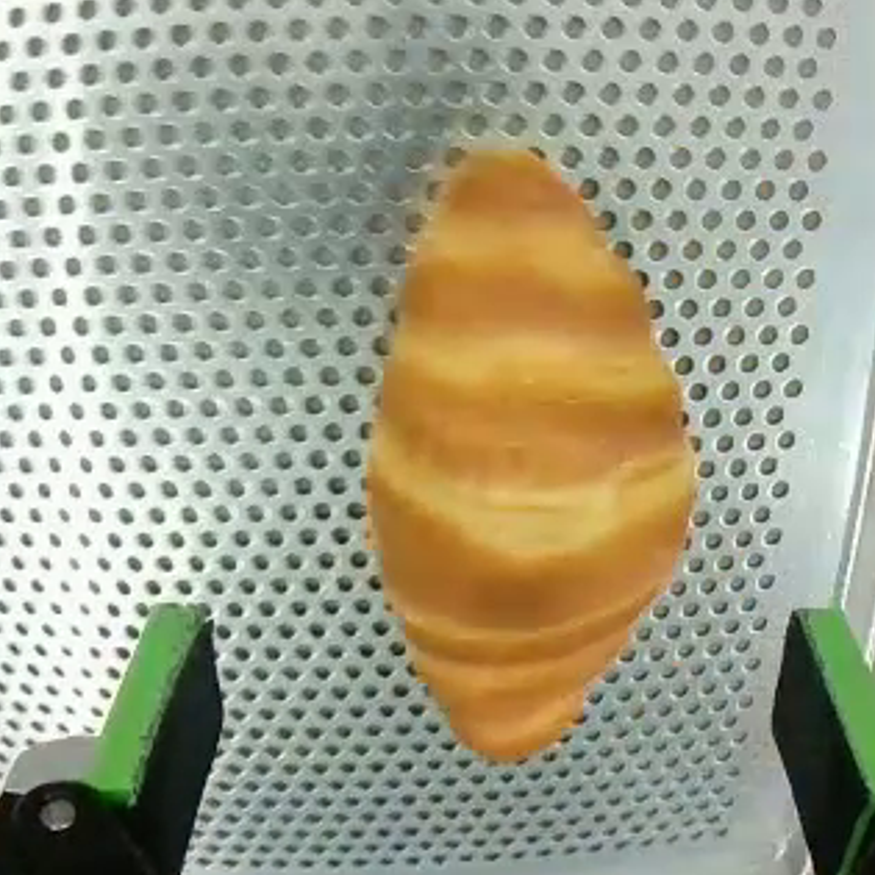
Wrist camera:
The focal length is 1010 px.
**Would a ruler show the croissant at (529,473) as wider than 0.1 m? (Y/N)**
N

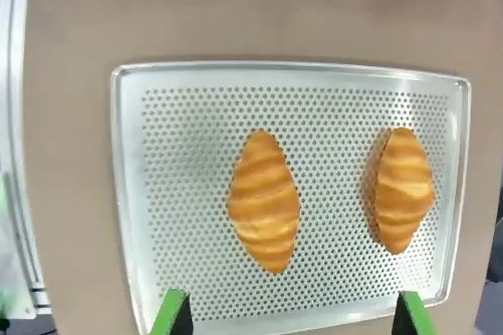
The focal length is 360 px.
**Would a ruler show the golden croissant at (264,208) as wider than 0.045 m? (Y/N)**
Y

